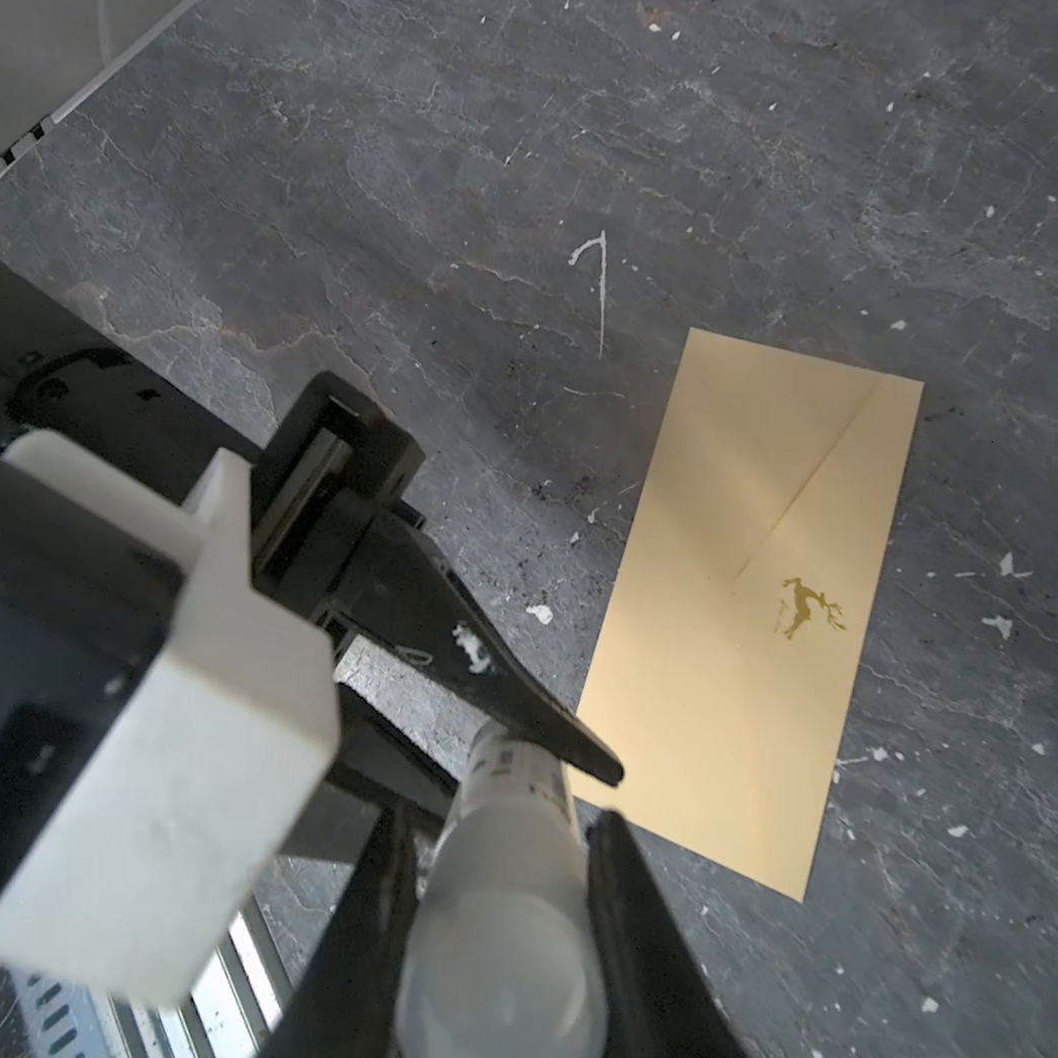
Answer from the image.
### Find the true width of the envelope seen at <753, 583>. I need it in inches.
4 inches

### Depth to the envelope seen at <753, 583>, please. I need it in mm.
311 millimetres

